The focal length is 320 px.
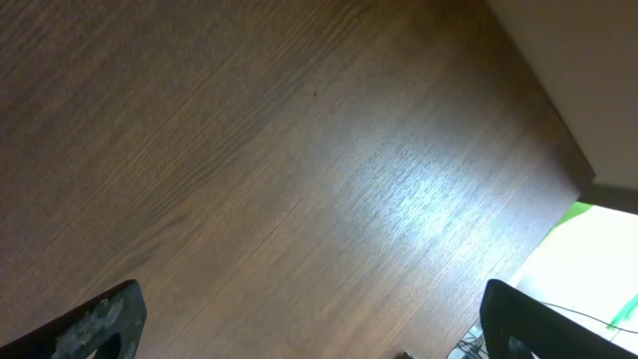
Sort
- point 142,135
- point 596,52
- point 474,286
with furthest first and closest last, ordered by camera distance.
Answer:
point 474,286, point 596,52, point 142,135

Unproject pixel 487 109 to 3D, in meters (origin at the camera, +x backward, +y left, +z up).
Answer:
(-0.375, -0.200, 0.081)

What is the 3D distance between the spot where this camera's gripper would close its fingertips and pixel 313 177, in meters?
0.24

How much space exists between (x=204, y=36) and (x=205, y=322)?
276 mm

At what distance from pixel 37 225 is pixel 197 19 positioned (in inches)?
8.77

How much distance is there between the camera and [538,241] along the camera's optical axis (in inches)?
17.20

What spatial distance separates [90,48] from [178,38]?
6.9cm

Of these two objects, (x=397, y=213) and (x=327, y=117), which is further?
(x=397, y=213)

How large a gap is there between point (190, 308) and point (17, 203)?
17.3cm

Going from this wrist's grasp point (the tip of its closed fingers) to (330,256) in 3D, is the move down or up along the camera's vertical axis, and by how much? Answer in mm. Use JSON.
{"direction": "down", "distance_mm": 51}

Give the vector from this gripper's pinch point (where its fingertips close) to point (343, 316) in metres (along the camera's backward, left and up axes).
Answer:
(-0.279, -0.032, -0.125)

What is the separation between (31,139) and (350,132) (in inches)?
10.89

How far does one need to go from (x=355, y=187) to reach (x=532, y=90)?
252 mm

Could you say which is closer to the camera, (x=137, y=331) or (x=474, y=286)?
(x=137, y=331)

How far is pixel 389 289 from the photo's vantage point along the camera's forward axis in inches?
15.15

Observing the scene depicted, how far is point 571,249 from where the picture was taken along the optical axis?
769 mm

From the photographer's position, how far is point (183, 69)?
0.28 metres

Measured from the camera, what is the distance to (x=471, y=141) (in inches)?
14.83

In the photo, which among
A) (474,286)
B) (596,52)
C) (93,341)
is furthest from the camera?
(474,286)

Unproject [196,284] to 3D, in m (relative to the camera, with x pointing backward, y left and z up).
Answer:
(-0.319, 0.118, -0.105)

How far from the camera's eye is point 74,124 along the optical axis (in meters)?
0.27

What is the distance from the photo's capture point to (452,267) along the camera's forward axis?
0.40m

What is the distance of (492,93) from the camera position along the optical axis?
372 mm

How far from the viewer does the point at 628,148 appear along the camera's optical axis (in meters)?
0.36

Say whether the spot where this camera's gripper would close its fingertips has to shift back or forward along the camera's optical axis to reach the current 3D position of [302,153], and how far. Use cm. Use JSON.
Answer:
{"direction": "forward", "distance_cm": 22.9}

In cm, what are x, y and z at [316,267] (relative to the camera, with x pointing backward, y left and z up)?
(-35.2, 0.0, -9.7)

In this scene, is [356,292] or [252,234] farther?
[356,292]
